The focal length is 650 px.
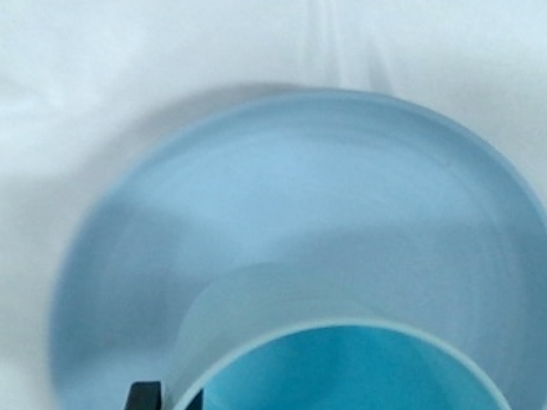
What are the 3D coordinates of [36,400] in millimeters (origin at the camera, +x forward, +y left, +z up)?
(259, 98, -81)

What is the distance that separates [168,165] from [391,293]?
0.333 ft

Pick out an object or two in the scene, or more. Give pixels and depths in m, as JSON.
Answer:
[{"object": "plate", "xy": [319, 195], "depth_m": 0.248}]

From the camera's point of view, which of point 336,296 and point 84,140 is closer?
point 336,296

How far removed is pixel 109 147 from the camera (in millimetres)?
234

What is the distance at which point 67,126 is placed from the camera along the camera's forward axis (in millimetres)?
230

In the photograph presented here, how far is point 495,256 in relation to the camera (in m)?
0.26

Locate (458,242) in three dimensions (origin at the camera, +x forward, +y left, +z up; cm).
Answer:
(26.0, -7.1, -1.5)

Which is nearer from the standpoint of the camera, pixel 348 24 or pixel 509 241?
pixel 348 24

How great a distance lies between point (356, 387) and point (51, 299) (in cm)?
11.8

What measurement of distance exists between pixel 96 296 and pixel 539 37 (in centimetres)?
19.0

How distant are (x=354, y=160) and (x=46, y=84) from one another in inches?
4.56

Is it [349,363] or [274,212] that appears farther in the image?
[274,212]

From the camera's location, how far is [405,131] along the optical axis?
24.5cm

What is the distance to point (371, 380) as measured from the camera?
216 millimetres

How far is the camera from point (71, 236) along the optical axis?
0.24 metres

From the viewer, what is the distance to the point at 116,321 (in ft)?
0.81

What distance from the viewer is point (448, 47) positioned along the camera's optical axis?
24.2 cm
